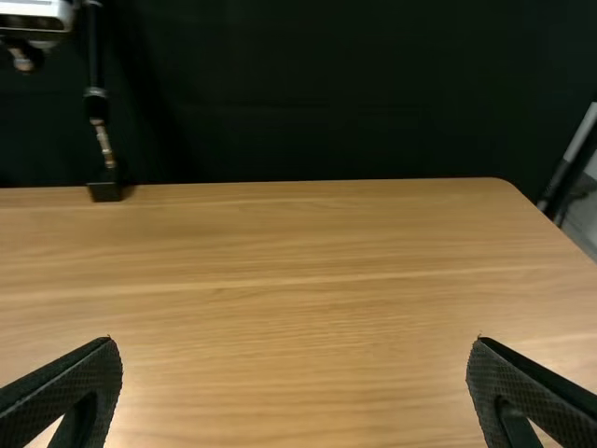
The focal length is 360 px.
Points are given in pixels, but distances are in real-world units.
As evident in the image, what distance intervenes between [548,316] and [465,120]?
407mm

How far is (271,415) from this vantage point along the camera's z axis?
320mm

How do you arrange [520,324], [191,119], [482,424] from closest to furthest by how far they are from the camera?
[482,424]
[520,324]
[191,119]

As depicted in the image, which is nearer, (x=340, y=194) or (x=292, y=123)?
(x=340, y=194)

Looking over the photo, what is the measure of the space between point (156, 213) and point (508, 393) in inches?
21.16

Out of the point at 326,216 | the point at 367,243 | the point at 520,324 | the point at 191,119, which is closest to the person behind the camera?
the point at 520,324

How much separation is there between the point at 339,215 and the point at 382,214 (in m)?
0.069

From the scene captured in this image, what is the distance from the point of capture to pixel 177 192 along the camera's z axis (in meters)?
0.593

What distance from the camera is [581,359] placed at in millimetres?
374

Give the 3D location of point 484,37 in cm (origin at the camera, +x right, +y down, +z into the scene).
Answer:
(32.1, -31.4, 59.8)

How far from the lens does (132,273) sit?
1.471 feet

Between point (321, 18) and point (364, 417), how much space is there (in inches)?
22.22

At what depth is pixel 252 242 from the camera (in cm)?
50.4

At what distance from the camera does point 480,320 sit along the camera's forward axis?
0.409 m

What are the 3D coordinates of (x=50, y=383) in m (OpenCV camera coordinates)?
(-0.047, 0.031, 0.070)

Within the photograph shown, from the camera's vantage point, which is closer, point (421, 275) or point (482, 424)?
point (482, 424)

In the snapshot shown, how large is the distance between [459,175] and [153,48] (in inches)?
24.73

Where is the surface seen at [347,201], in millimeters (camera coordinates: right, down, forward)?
(89, -40, 589)

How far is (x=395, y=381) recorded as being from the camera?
1.147 feet

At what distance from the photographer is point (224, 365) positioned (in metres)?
0.357

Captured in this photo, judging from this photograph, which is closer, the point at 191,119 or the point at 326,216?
the point at 326,216

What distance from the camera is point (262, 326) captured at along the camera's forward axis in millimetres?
395

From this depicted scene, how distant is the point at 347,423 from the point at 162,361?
18.6cm
